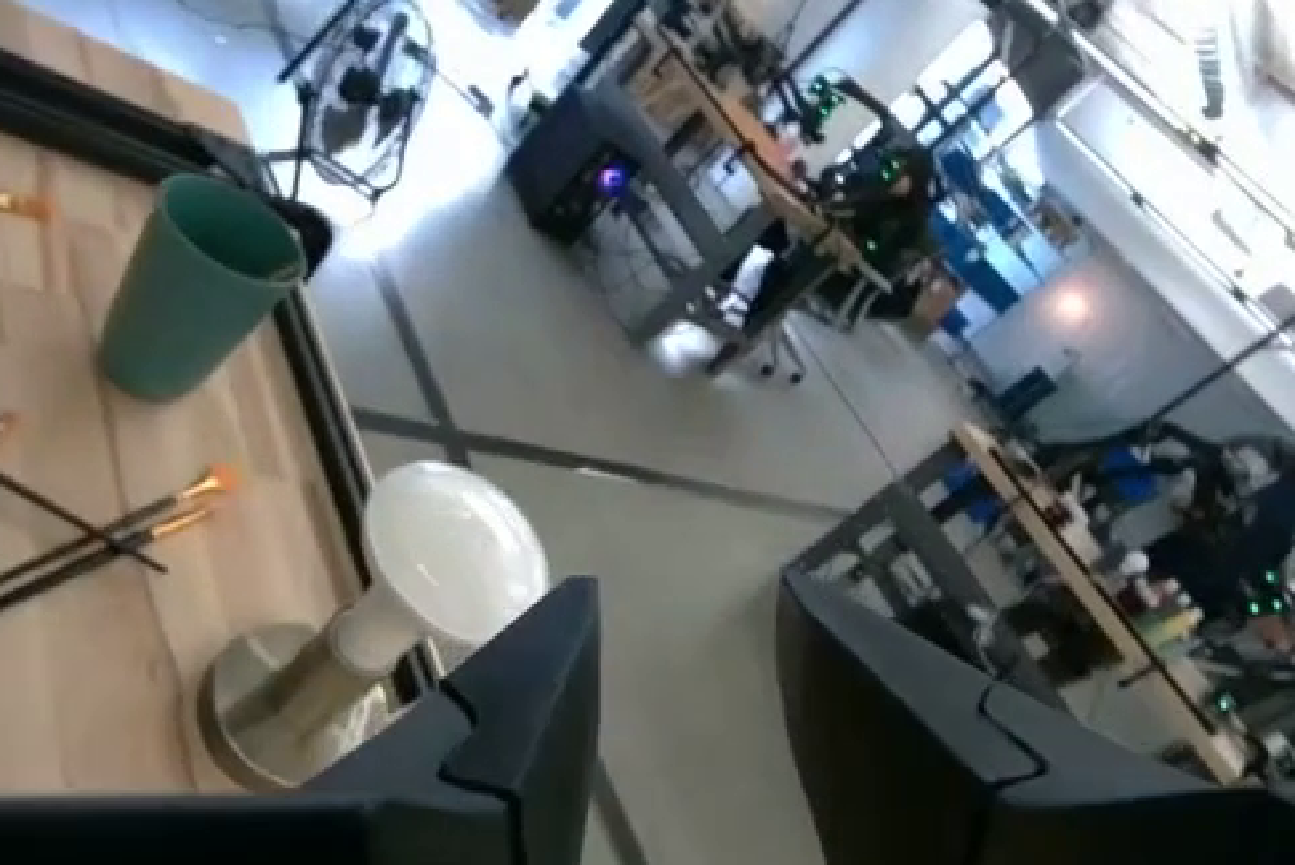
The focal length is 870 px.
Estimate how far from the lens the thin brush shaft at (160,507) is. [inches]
about 19.1 inches

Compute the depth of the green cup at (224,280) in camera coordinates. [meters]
about 0.466 meters

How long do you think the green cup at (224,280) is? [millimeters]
about 135 millimeters

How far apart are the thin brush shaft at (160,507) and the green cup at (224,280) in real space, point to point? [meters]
about 0.133 meters

